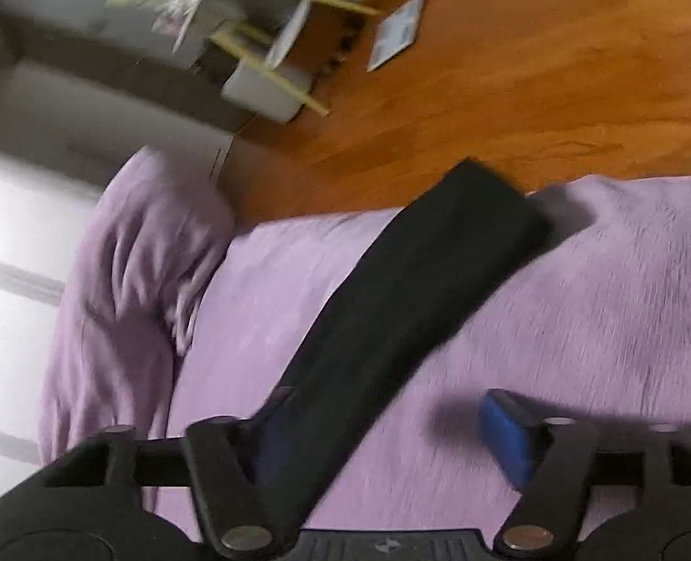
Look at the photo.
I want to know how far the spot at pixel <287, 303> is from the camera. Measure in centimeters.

That's 37 centimeters.

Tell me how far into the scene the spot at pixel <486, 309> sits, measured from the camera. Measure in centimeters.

19 centimeters.

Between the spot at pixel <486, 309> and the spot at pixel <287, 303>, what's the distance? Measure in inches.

My estimate is 8 inches.

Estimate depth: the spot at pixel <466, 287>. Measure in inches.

Roughly 8 inches from the viewpoint.

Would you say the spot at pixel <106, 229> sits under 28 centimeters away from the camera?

no

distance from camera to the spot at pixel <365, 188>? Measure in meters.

Depth: 1.44 meters.

